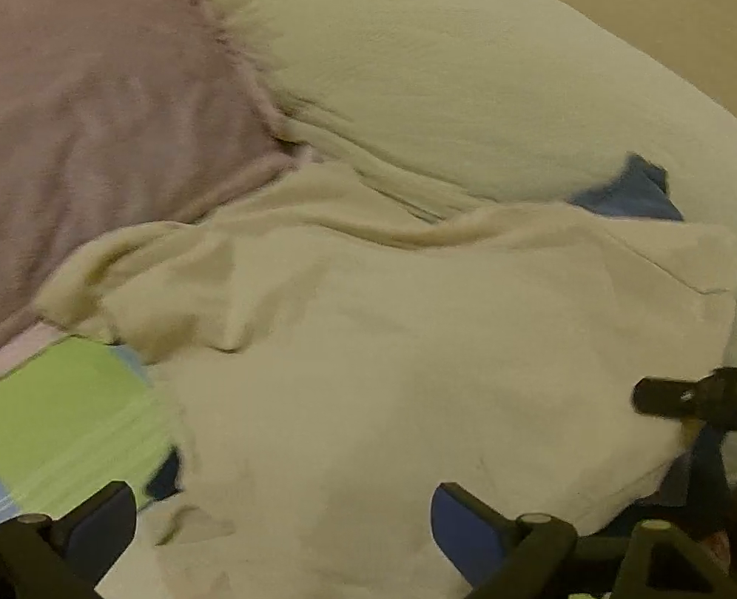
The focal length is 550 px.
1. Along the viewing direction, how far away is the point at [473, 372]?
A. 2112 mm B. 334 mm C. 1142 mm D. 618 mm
B
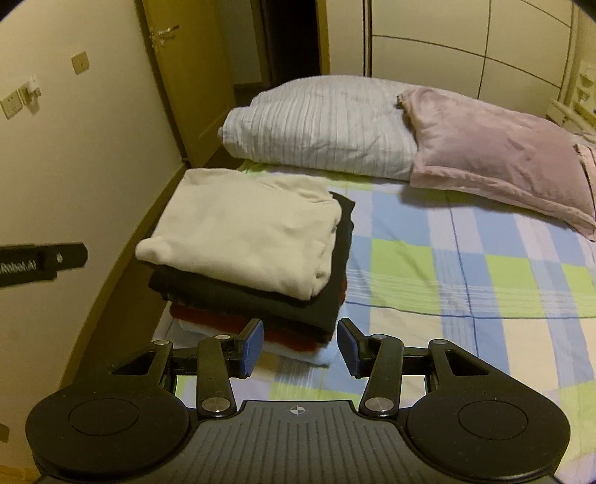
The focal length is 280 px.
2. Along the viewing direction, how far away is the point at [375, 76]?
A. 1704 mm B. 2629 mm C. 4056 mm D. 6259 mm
A
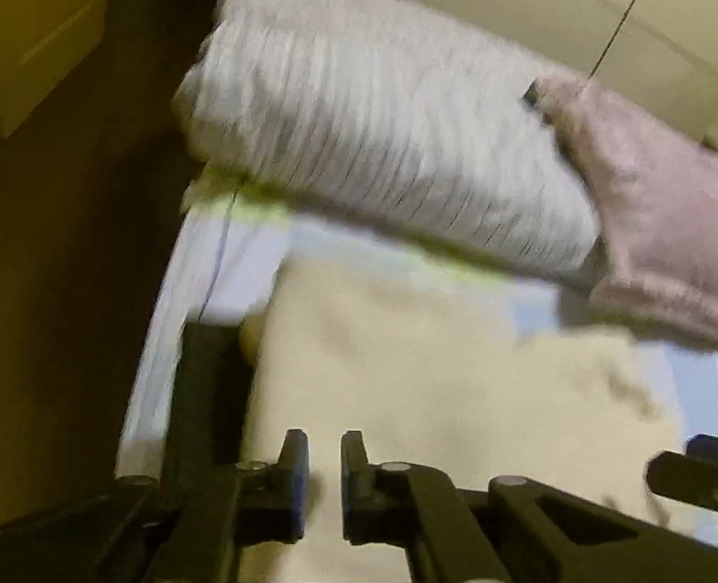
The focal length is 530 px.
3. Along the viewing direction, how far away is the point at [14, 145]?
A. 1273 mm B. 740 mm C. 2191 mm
A
